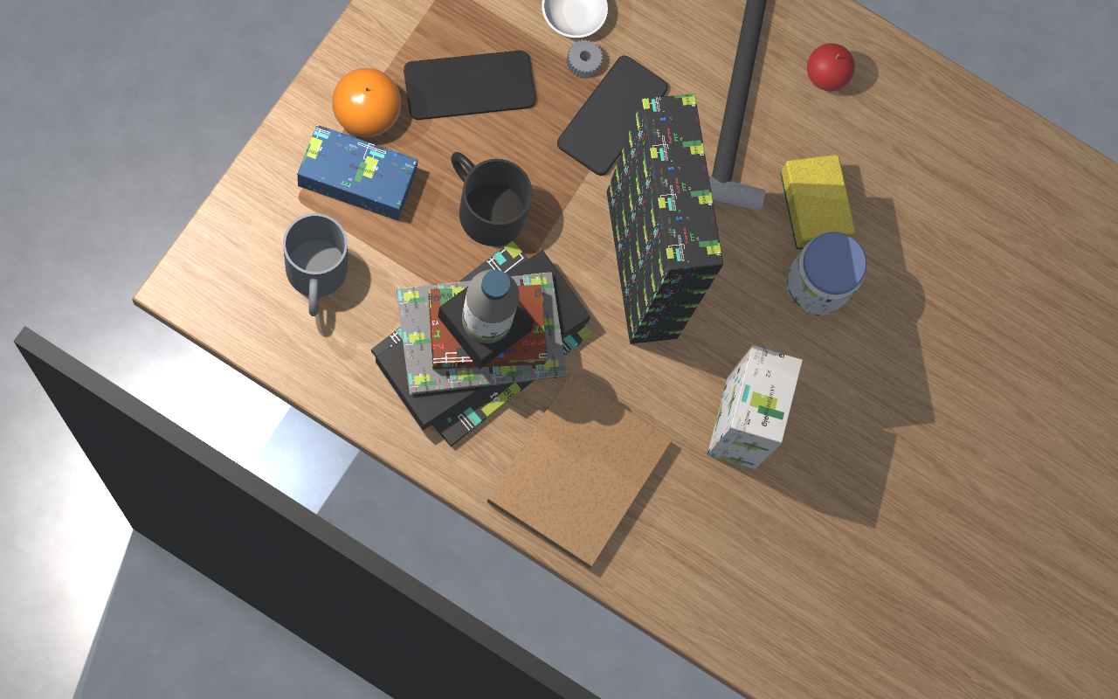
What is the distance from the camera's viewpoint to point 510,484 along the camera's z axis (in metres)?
2.281

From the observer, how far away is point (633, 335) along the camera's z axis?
2.328 m

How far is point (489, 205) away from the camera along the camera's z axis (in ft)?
7.817

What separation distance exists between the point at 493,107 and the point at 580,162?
0.127m

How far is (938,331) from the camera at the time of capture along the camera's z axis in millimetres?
2406

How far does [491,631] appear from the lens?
2007 mm

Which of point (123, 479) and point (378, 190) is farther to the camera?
point (123, 479)

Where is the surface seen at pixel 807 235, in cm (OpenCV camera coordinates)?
(30.2, -13.9, 237.9)

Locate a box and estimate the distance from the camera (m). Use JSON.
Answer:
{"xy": [357, 172], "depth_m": 2.334}

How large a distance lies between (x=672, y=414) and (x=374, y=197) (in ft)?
1.445

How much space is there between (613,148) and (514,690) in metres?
0.682

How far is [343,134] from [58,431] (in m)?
1.082

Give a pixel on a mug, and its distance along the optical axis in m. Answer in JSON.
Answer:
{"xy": [315, 257], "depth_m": 2.344}

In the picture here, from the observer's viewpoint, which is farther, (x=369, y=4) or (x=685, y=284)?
(x=369, y=4)

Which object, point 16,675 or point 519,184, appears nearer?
point 519,184

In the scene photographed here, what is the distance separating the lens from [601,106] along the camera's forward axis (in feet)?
7.962

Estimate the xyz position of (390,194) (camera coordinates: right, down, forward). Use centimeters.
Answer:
(-20.0, -18.5, 233.1)

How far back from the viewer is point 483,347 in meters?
2.215

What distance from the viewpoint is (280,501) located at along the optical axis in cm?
201.9
